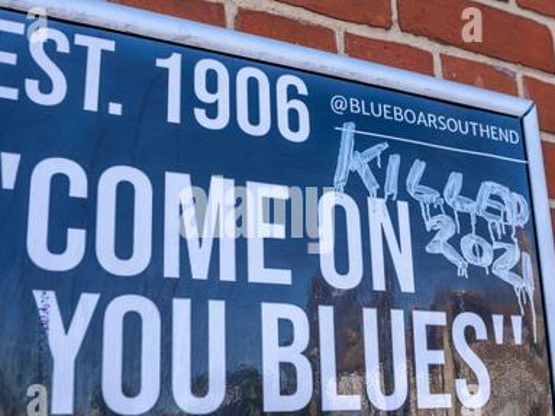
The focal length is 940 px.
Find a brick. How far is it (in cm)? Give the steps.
Pixel: (286, 29)
Opposite edges: (236, 18), (335, 42)
Apparent size = √((335 − 236)² + (42 − 18)²) = 102 px
True size ≈ 9.8 cm
Depth = focal length × true size ÷ apparent size = 940 × 9.8 ÷ 102 = 90.3 cm
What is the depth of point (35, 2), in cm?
81.0
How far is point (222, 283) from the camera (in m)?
0.82
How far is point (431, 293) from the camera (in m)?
0.89
